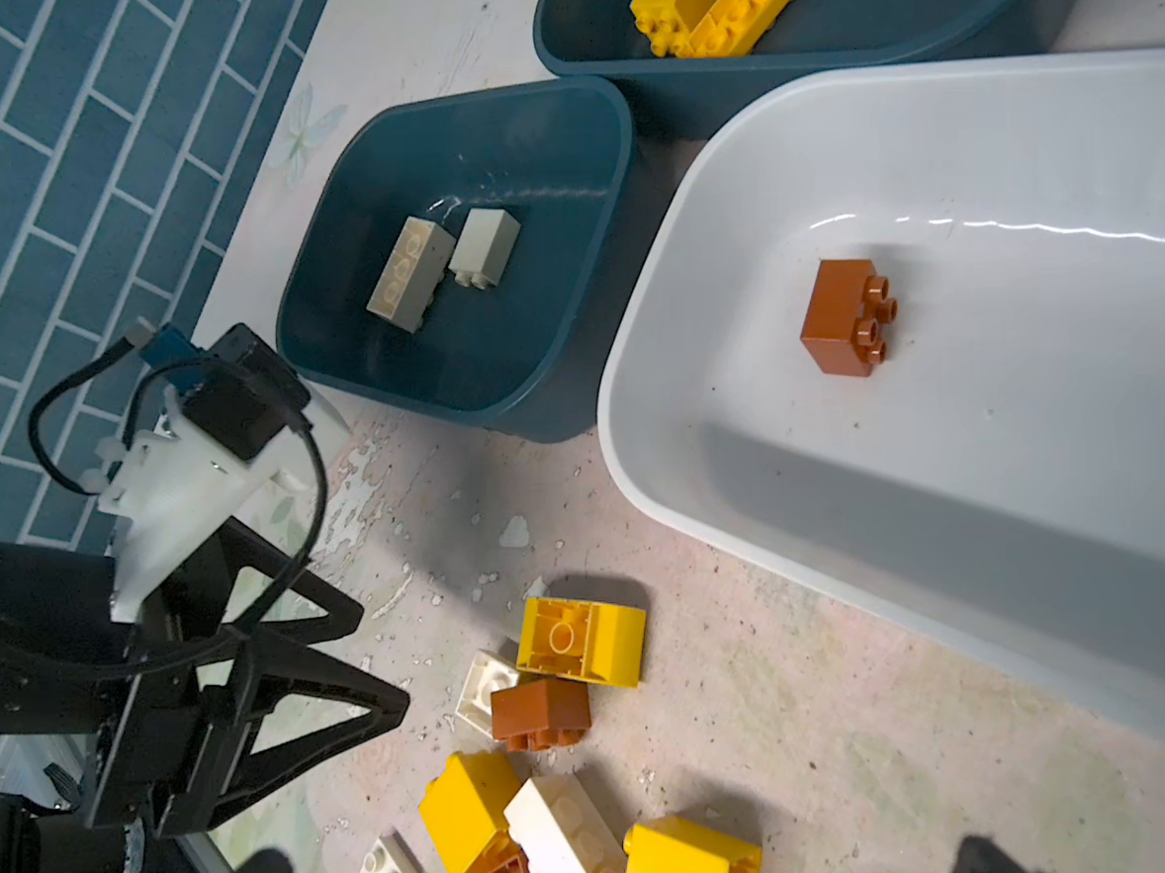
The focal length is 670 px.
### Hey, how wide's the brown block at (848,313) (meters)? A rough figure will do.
0.03 meters

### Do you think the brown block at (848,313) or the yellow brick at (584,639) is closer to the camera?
the brown block

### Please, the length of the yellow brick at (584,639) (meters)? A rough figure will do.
0.06 meters

